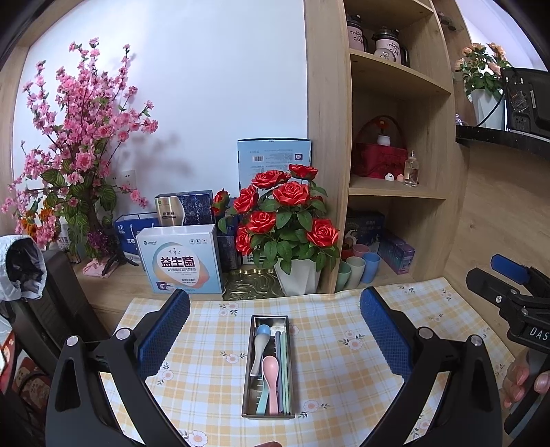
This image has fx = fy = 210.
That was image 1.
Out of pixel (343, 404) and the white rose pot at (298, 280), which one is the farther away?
the white rose pot at (298, 280)

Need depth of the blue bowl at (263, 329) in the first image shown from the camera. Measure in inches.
approx. 19.8 inches

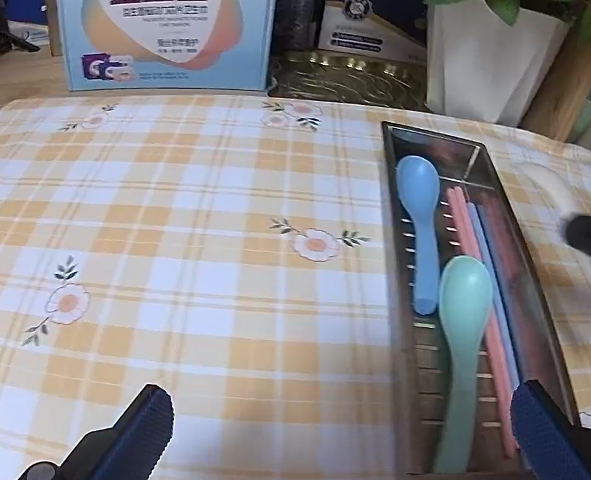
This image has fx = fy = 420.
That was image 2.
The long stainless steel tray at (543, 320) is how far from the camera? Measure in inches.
approx. 8.1 inches

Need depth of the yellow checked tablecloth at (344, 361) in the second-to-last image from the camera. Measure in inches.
approx. 16.4 inches

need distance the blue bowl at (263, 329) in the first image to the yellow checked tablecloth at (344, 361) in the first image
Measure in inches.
approx. 8.8 inches

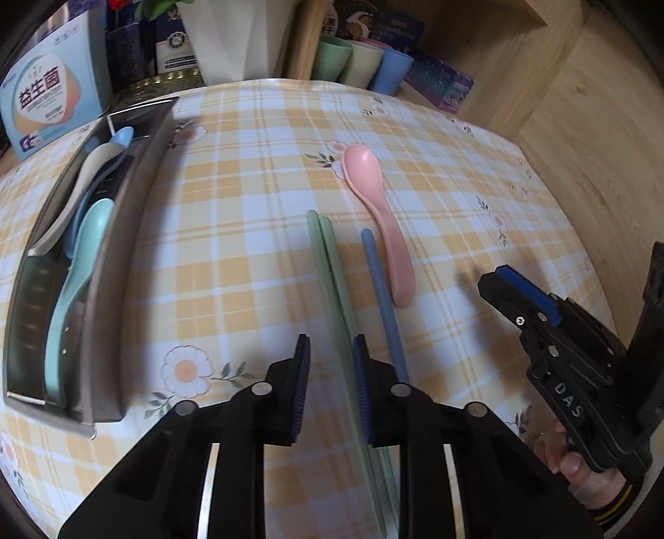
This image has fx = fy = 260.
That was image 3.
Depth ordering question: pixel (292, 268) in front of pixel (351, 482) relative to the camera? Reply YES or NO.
NO

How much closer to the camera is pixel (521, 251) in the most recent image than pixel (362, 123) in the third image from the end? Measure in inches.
20.5 inches

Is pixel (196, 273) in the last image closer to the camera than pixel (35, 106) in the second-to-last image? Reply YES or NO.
YES

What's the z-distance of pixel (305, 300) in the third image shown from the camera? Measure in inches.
approx. 6.0 inches

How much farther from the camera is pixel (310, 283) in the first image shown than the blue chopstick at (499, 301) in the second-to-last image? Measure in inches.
14.8 inches

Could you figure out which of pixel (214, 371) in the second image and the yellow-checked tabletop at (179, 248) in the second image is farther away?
the yellow-checked tabletop at (179, 248) in the second image

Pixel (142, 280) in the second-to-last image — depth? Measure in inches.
approx. 9.8 inches

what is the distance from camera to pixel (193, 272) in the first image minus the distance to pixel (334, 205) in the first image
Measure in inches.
approx. 3.7 inches

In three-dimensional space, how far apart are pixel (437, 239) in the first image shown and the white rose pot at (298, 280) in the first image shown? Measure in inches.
approx. 21.3 inches

